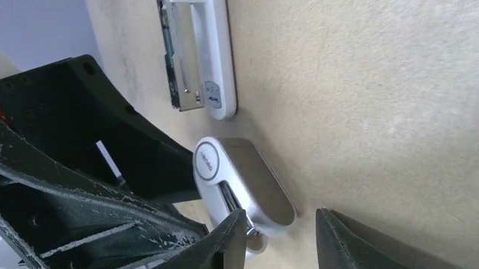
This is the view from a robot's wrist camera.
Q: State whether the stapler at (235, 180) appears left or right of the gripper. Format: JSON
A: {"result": "left"}
